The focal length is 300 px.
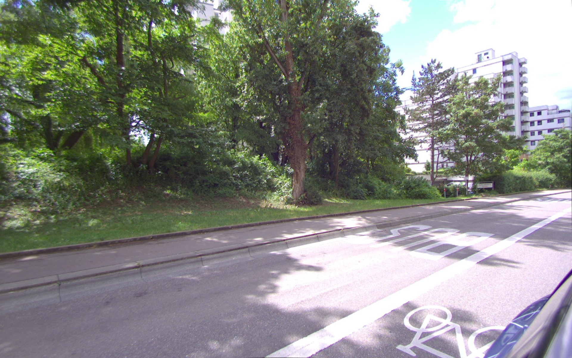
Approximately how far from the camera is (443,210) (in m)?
12.2

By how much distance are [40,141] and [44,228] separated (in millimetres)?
17229

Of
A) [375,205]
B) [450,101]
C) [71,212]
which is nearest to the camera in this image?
[71,212]

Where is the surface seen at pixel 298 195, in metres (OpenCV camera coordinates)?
(0.78, 0.91, 13.72)

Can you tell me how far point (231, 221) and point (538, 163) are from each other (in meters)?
47.4

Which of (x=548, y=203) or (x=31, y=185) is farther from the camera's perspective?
(x=548, y=203)

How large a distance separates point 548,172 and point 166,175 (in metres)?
42.2

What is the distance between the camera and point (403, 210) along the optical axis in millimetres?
12049

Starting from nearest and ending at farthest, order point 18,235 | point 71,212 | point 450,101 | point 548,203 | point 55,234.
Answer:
point 55,234, point 18,235, point 71,212, point 548,203, point 450,101

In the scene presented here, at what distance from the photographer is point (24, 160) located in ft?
37.6

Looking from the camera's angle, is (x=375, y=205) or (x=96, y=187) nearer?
(x=96, y=187)

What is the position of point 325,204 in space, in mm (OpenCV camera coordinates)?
(1970, 1260, 13432)

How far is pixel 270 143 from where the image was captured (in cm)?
2184

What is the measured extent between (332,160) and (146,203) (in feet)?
46.4

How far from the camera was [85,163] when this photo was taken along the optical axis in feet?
42.1

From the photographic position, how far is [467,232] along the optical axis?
801 centimetres

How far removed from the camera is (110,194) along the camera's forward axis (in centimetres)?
1095

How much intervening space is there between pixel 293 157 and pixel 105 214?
25.5 ft

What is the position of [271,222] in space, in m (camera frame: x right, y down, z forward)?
(-0.31, 1.31, 8.65)

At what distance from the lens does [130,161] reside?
13043 mm

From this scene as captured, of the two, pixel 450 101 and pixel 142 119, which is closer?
pixel 142 119

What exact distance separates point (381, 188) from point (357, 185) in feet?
9.05

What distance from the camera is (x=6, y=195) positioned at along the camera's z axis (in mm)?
9332
